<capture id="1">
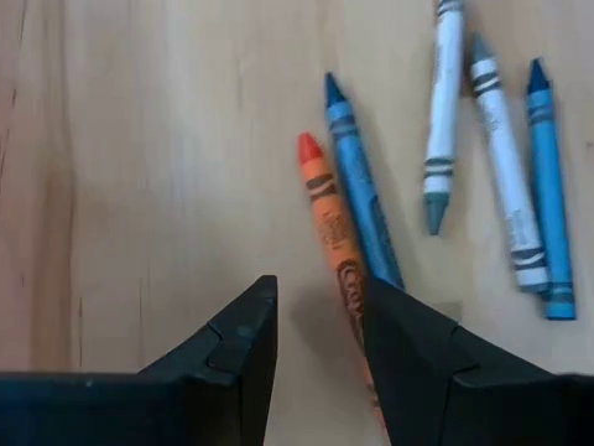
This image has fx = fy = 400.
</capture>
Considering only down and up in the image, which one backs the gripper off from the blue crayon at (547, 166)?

Down.

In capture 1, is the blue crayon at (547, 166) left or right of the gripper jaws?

Right.

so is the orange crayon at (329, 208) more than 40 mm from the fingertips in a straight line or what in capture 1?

No.

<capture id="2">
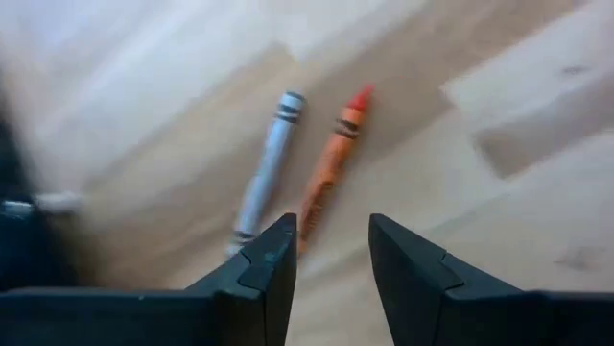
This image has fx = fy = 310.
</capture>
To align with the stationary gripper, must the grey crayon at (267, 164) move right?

Yes.

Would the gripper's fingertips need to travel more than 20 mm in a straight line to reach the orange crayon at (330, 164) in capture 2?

Yes.

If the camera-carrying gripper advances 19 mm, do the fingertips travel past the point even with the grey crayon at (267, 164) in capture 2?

No.

